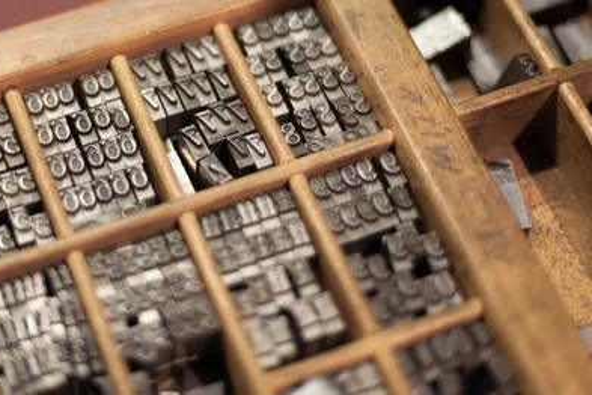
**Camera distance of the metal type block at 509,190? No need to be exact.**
About 15 in.

